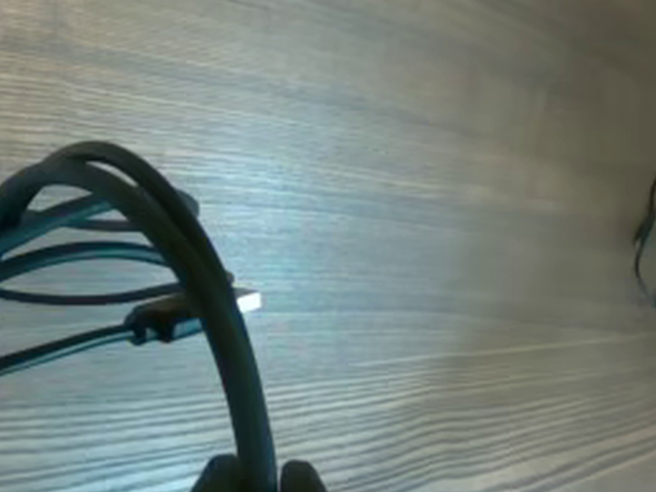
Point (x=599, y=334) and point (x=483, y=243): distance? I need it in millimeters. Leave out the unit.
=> 228
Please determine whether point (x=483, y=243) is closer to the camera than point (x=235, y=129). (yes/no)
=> no
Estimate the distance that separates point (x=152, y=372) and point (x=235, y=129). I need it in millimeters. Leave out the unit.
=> 145
